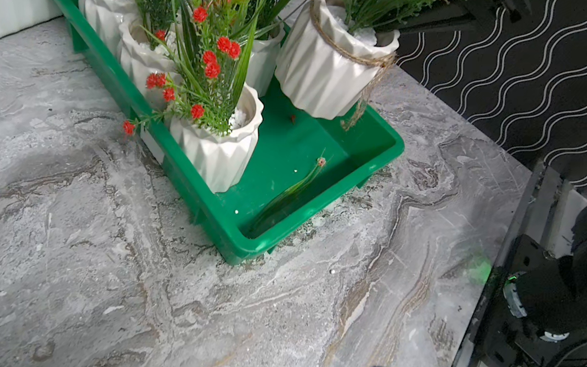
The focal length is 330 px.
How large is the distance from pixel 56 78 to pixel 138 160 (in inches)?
5.30

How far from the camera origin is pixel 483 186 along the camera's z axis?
1.706ft

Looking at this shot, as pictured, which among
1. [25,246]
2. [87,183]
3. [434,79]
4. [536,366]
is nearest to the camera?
[25,246]

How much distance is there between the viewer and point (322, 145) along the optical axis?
43.7 cm

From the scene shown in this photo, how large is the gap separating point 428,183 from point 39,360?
46.1 cm

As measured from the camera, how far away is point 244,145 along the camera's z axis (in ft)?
0.972

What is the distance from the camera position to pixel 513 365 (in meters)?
0.344

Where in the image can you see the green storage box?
(293, 211)

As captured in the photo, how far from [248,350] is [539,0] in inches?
23.24

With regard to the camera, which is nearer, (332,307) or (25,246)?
(25,246)

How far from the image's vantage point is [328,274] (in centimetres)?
33.6

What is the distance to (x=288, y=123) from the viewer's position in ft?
1.431

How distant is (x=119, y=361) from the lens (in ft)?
0.731

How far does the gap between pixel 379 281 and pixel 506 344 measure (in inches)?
5.35

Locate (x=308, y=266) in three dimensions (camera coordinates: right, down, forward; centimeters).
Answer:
(1.3, 7.8, 33.2)

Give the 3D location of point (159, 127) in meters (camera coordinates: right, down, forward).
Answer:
(-0.118, -0.045, 0.279)

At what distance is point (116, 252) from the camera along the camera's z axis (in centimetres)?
26.4

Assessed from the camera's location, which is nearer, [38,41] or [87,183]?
[87,183]
